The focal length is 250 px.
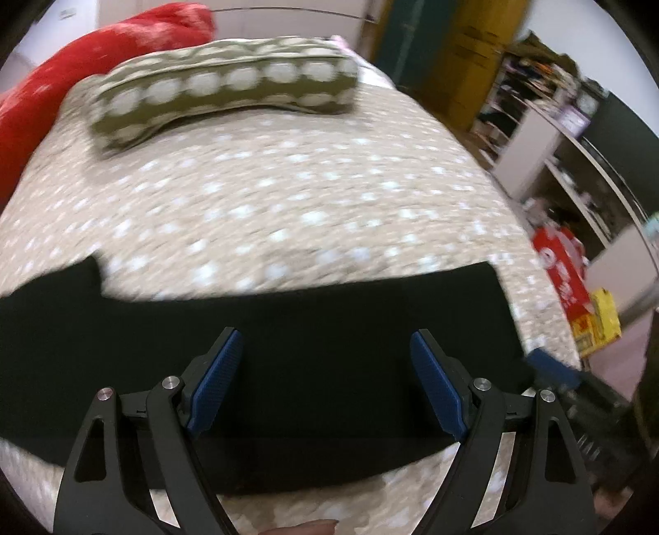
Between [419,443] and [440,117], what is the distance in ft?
9.461

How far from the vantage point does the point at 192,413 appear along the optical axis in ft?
0.202

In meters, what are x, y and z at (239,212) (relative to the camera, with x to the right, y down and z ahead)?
(-0.070, -0.046, 0.193)

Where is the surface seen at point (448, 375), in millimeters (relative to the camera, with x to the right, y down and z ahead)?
(44, 38, 79)

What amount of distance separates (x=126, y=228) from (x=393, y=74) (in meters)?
3.266

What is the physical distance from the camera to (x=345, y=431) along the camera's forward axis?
0.115m

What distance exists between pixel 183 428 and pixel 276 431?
0.225 feet

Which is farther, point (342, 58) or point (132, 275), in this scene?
point (342, 58)

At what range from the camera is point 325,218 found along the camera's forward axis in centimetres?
20.3

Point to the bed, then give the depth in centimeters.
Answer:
(288, 198), 21.0 centimeters

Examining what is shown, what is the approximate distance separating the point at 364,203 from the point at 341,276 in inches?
3.22

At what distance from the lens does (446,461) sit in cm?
11.4

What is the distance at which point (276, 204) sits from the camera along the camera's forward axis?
203mm

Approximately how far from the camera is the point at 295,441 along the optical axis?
0.109 m

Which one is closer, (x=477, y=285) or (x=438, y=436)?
(x=438, y=436)

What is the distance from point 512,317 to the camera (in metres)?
0.159

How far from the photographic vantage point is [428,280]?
6.62 inches

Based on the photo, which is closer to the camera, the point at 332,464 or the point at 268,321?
the point at 332,464
